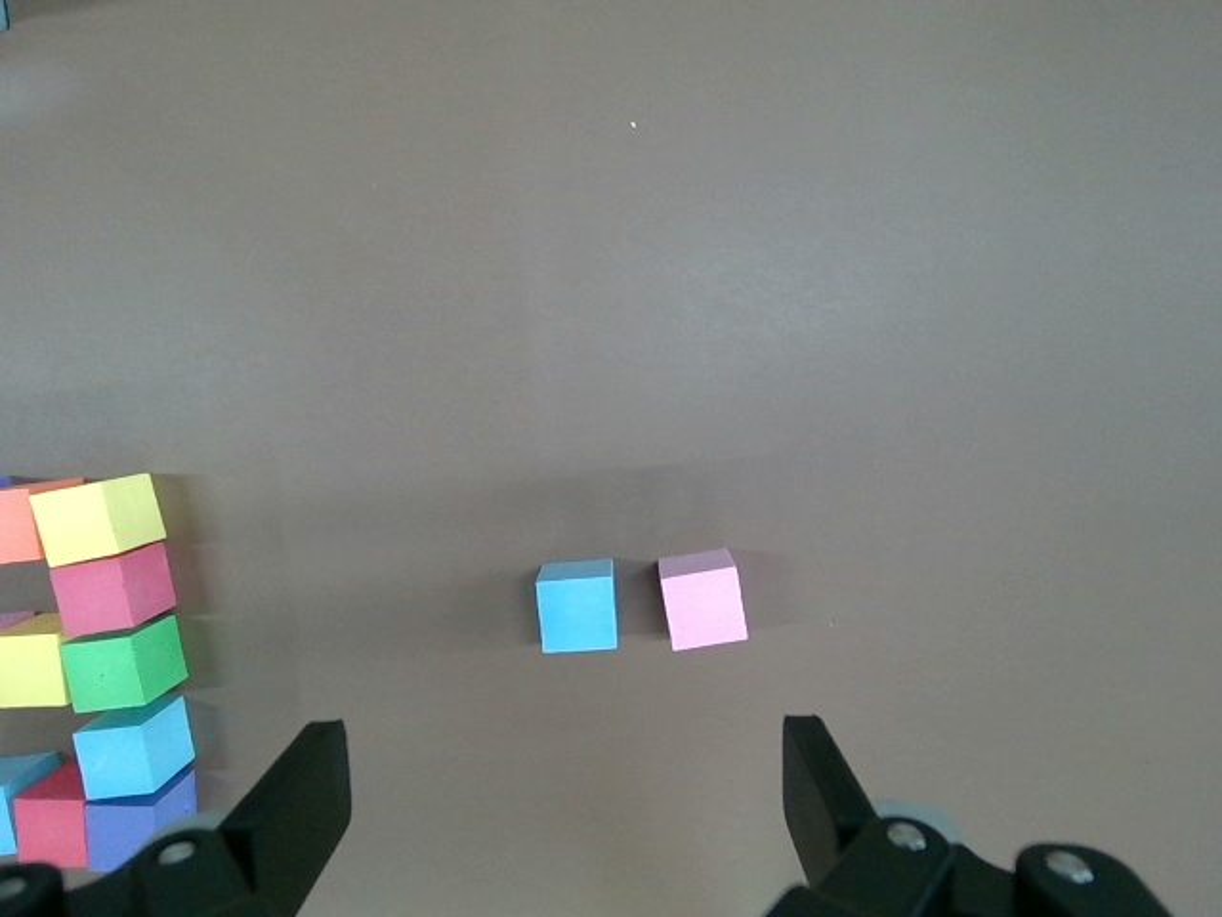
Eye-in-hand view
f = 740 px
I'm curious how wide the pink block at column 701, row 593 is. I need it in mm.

Approximately 60 millimeters.

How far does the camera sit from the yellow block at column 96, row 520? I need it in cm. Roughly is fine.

Maybe 59 centimeters.

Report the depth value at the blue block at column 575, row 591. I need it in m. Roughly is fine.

Depth: 0.59 meters.

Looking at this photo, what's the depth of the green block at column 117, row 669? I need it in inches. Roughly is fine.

The camera is 24 inches from the green block at column 117, row 669.

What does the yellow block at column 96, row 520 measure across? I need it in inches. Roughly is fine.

Probably around 2 inches.

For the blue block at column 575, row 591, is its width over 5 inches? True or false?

false

